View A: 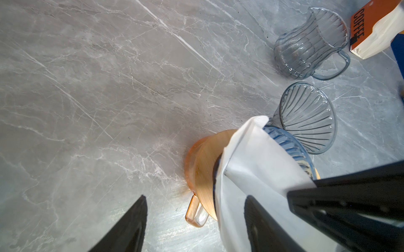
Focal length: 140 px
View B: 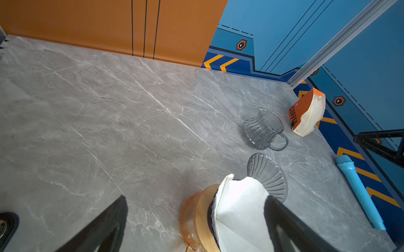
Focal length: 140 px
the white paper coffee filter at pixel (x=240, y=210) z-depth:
9 inches
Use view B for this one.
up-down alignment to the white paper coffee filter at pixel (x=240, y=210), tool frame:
Down: 5 inches
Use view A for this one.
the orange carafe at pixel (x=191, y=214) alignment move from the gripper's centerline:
Left: 0 inches, then down: 4 inches
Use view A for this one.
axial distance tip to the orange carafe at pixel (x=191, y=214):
2 inches
